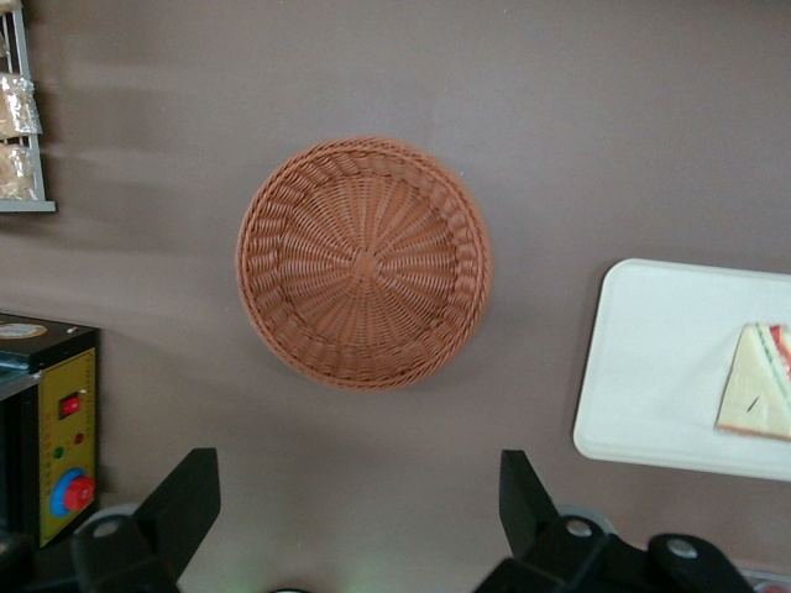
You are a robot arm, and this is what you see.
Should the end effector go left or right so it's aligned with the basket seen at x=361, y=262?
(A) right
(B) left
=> (B)
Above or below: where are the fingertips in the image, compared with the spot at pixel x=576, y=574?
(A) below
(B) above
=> (B)
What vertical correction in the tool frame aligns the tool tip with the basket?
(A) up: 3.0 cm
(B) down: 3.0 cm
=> (A)
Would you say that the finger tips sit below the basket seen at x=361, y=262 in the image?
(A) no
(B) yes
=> (B)
